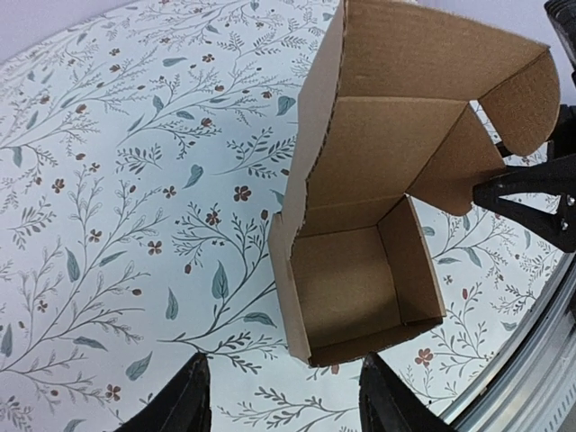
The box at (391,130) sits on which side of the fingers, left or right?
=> Right, no doubt.
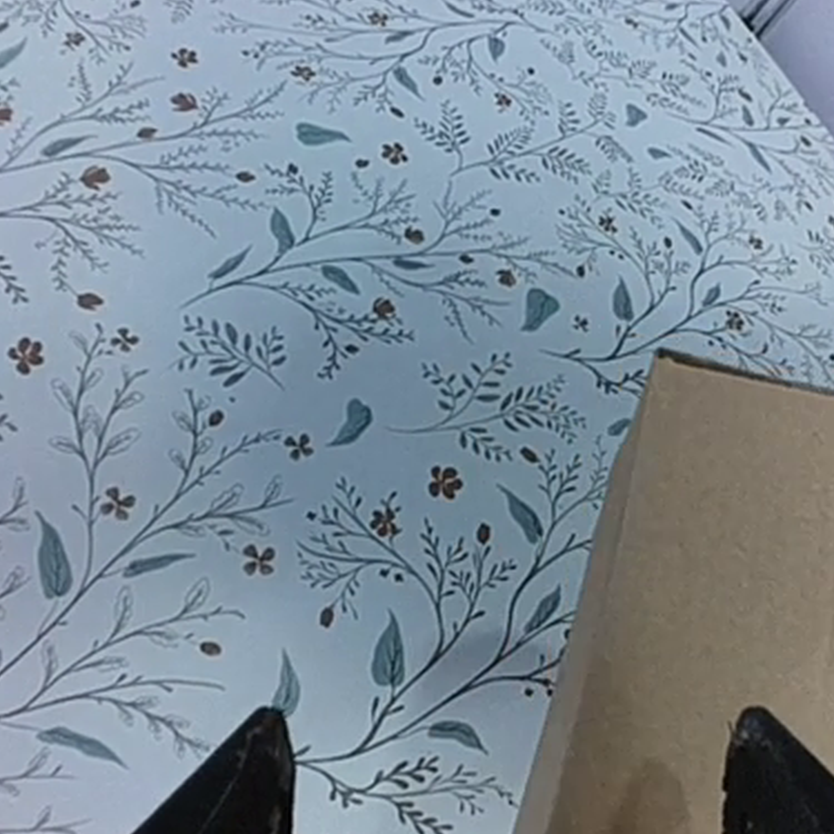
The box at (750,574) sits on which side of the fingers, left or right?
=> Right, no doubt.
